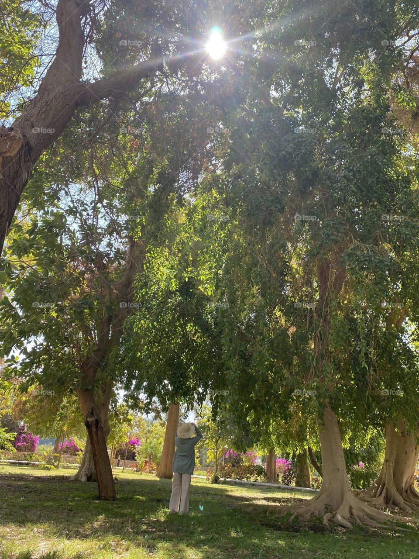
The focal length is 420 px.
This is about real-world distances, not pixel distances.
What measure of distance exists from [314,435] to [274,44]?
33.4 feet

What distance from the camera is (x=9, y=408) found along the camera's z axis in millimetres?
18266

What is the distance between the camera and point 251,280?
7.56m

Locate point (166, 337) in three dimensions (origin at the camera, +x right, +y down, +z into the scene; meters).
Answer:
(-0.89, 1.20, 8.65)

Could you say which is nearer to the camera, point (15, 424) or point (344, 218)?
point (344, 218)

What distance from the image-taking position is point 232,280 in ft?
24.9

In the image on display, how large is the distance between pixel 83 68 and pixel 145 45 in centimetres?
146

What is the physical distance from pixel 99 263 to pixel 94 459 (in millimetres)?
4165

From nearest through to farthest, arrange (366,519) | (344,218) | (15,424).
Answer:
(344,218), (366,519), (15,424)

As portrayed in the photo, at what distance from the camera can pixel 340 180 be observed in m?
6.84

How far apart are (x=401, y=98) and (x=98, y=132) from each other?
6.00 m

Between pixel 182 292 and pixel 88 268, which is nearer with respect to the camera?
pixel 88 268

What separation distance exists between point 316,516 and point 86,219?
7.51 m

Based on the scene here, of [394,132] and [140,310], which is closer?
[394,132]

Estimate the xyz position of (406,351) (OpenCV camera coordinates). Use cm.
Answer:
(394, 145, 843)

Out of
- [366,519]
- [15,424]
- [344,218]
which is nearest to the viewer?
[344,218]

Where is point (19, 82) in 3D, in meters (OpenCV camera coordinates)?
(-3.83, -3.98, 8.48)

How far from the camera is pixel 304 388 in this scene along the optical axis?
7957 millimetres

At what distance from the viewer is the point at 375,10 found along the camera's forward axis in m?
7.56

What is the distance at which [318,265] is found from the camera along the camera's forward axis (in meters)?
8.47

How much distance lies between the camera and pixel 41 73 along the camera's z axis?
27.5ft

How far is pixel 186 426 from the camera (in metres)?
8.35

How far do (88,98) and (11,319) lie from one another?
13.2 ft
